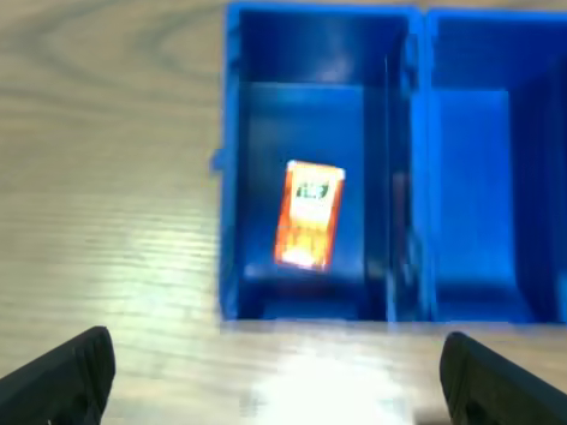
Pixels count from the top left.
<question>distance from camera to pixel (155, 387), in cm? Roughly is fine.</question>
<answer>about 25 centimeters</answer>
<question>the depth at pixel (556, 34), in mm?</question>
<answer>about 205 millimeters</answer>
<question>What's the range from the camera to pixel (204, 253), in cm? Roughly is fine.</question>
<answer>about 26 centimeters</answer>
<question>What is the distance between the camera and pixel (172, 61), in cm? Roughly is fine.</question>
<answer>about 27 centimeters</answer>
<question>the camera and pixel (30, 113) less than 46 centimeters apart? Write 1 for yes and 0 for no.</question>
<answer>1</answer>
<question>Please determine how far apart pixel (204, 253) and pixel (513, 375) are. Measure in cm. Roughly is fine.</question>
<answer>about 21 centimeters</answer>
